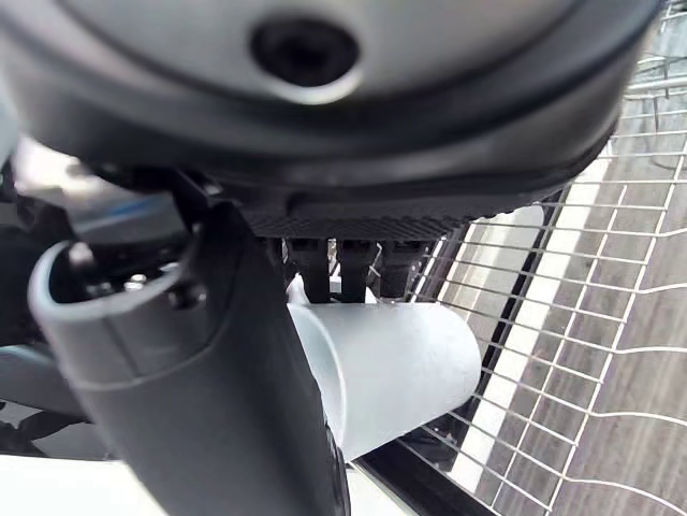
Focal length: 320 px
### Depth estimate for the spot at column 17, row 198, please. Report lengths in m. Answer in a sentence.
The estimated depth of the spot at column 17, row 198 from the camera is 0.120 metres.

### What depth does the camera see the spot at column 369, row 87 at? Report lengths in m. Answer in a sentence.
The camera depth at the spot at column 369, row 87 is 0.046 metres.

### the depth at the spot at column 279, row 206? Report lengths in m. Answer in a sentence.
The z-distance from the camera to the spot at column 279, row 206 is 0.065 metres.

### How far does the spot at column 217, row 172 lie from the point of view of this shot? Report lengths in m. Answer in a sentence.
The photo places the spot at column 217, row 172 at a depth of 0.053 metres.

### What's the additional depth of the spot at column 344, row 216 compared with the spot at column 85, row 316? Report lengths in m. Answer in a sentence.
Taking the spot at column 85, row 316 as the reference, the spot at column 344, row 216 is farther away by 0.027 metres.

### Between the spot at column 369, row 87 and the spot at column 279, row 206, how far is it? Report lengths in m. Answer in a sentence.
Taking depth into account, the spot at column 279, row 206 and the spot at column 369, row 87 are 0.029 metres apart.

### What is the depth value of the spot at column 449, row 196? Report lengths in m. Answer in a sentence.
The camera depth at the spot at column 449, row 196 is 0.063 metres.

